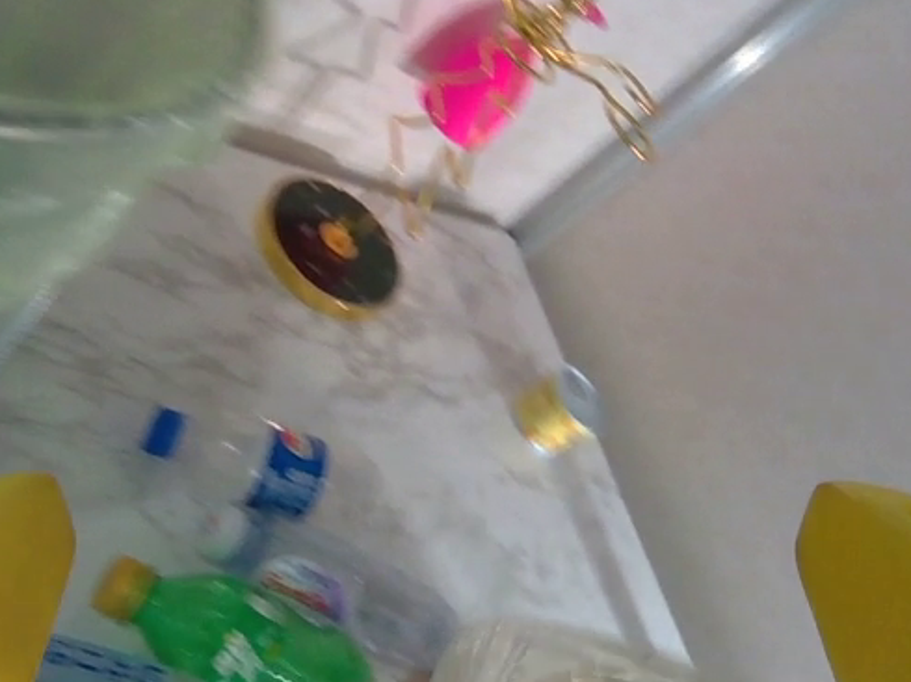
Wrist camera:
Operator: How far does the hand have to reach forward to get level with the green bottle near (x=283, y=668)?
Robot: 17.0 cm more.
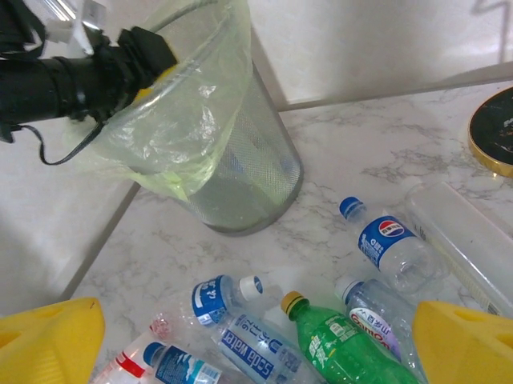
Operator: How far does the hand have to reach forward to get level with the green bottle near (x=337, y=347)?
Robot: 14.7 cm more.
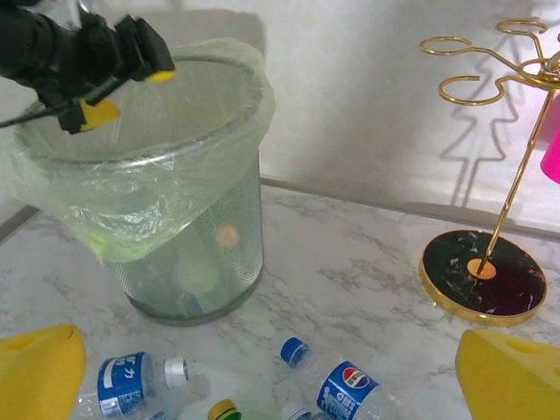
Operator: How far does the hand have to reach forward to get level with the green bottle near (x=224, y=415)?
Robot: 18.4 cm more.
